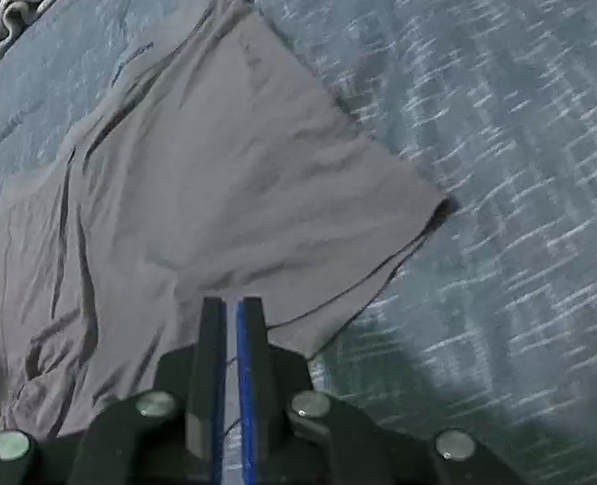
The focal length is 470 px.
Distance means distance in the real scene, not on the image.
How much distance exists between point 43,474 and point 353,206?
0.431ft

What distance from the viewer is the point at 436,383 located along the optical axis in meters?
0.13

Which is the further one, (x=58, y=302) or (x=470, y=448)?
(x=58, y=302)

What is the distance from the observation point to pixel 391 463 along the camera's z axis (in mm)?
76

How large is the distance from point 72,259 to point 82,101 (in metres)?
0.14

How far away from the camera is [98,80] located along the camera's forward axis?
31.6 cm

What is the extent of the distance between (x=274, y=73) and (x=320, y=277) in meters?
0.10

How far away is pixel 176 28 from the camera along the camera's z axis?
261 mm

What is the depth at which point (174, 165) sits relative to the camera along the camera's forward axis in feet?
0.74

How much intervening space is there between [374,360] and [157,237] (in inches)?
4.79

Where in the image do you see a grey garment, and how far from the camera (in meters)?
[202,143], 0.219 meters

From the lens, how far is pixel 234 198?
0.646 ft

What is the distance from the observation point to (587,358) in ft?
0.34

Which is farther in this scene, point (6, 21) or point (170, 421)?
point (6, 21)

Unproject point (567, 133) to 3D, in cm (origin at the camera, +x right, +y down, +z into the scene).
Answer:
(8.8, -3.2, 12.9)

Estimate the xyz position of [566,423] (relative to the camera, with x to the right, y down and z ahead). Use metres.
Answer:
(0.070, 0.048, 0.100)

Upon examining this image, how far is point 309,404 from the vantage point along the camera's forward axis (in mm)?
85

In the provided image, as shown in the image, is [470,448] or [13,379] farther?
[13,379]
